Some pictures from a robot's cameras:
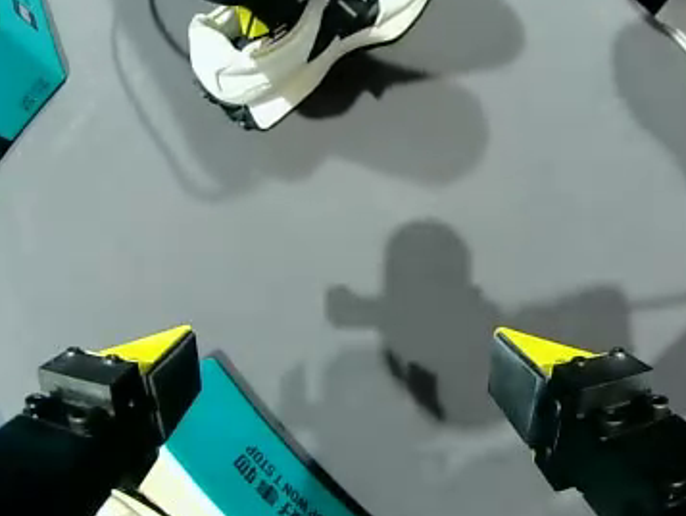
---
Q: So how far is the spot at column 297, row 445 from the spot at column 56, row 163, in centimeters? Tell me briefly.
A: Best guess: 41.1 cm.
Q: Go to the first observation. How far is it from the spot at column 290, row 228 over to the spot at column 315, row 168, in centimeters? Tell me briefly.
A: 5.8 cm or so.
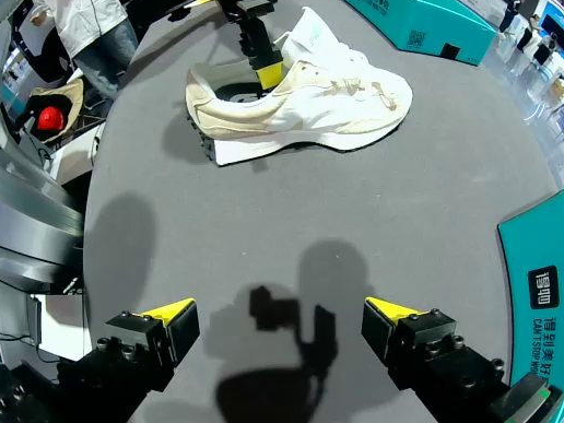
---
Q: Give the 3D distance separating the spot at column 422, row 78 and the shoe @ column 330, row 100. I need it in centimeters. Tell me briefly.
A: Straight line: 28.3 cm.
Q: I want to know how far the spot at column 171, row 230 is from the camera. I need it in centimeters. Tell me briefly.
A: Roughly 25.5 cm from the viewpoint.
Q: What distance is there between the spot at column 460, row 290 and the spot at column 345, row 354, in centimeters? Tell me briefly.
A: It's about 16.4 cm.
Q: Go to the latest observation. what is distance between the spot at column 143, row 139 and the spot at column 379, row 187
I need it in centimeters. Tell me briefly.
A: Roughly 34.9 cm.
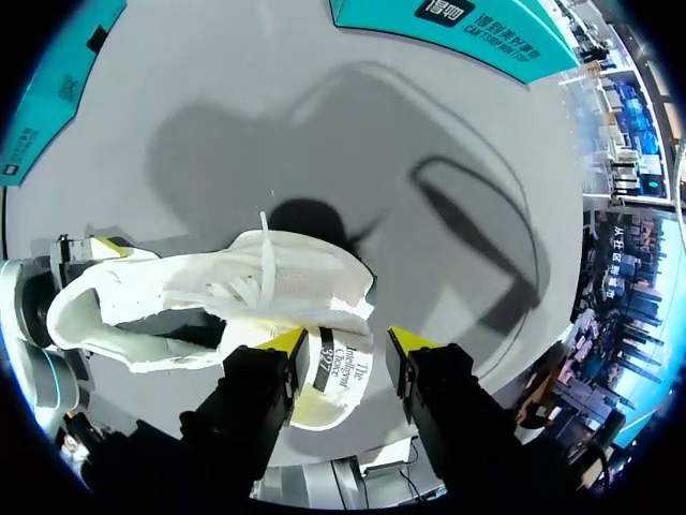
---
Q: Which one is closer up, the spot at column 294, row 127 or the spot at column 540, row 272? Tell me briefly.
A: Looks like the spot at column 294, row 127.
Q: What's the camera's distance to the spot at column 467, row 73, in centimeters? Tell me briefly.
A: It's 21.5 cm away.
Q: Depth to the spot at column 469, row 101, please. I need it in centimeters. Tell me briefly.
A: Roughly 22.1 cm from the viewpoint.
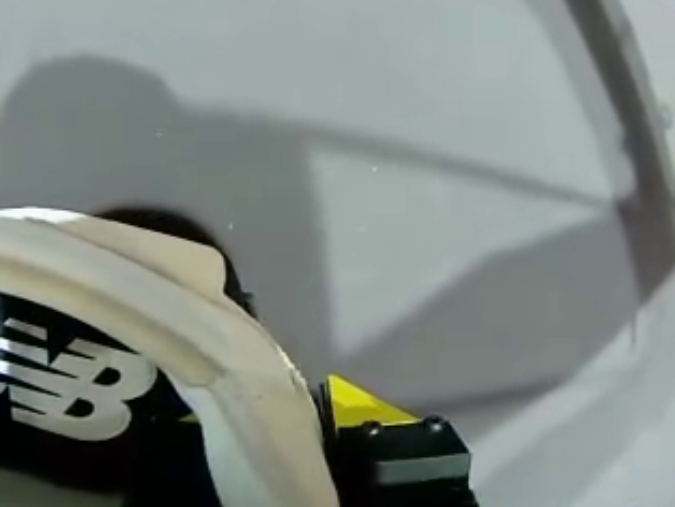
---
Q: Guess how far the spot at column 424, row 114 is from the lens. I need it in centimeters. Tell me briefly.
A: 20.4 cm.
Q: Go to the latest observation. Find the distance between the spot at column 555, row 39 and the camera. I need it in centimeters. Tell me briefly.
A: It's roughly 25.2 cm from the lens.
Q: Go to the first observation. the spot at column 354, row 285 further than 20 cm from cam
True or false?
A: True.
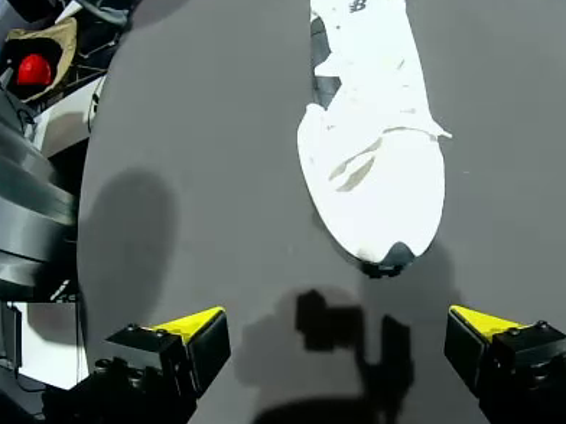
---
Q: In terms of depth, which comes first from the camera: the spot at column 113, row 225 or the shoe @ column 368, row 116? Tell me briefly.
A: The shoe @ column 368, row 116, by the look of it.
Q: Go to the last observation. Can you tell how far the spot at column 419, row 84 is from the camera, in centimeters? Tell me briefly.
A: About 18.6 cm.
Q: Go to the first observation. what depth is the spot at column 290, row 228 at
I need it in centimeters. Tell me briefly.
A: 35.5 cm.
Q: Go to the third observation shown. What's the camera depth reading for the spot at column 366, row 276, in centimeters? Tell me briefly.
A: Depth: 16.5 cm.
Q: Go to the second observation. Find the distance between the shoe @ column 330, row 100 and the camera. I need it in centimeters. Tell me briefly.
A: Looks like 22.1 cm.
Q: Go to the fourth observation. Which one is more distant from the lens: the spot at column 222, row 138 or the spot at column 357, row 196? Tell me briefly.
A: The spot at column 357, row 196 sits farther back.
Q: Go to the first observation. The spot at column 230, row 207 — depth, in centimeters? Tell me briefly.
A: About 36.3 cm.
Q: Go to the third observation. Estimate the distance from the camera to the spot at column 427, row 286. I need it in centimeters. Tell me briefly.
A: About 24.0 cm from the camera.
